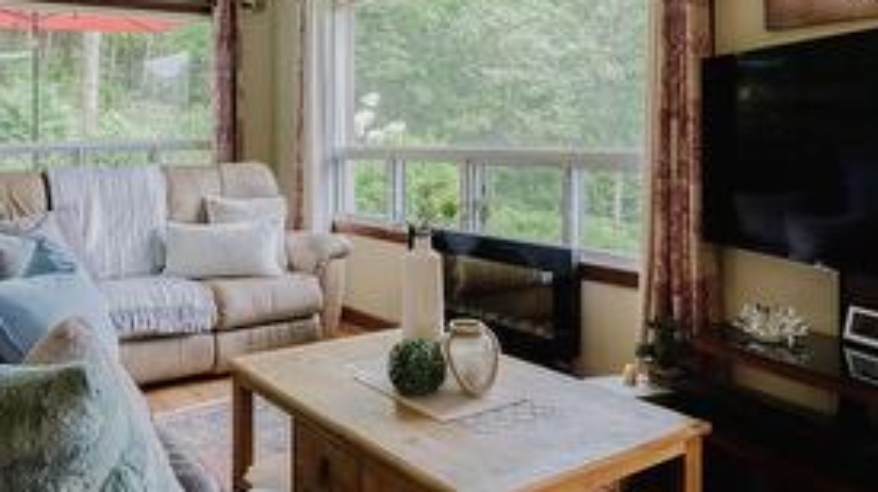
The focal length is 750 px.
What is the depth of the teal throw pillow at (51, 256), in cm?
257.8
